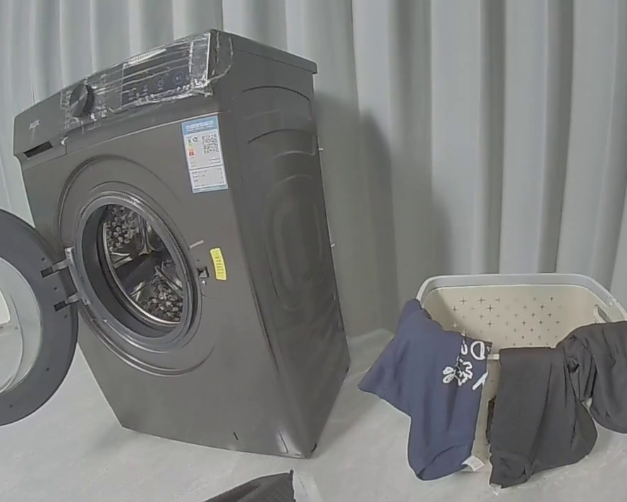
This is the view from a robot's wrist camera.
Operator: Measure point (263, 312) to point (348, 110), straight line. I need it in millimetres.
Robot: ~660 mm
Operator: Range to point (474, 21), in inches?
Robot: It's about 31.8 in away.
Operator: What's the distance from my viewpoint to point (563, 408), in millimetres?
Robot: Depth: 454 mm.
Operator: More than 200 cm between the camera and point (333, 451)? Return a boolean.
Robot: False
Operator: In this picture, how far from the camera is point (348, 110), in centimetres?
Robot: Estimated at 104.9 cm.
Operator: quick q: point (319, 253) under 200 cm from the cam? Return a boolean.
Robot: True
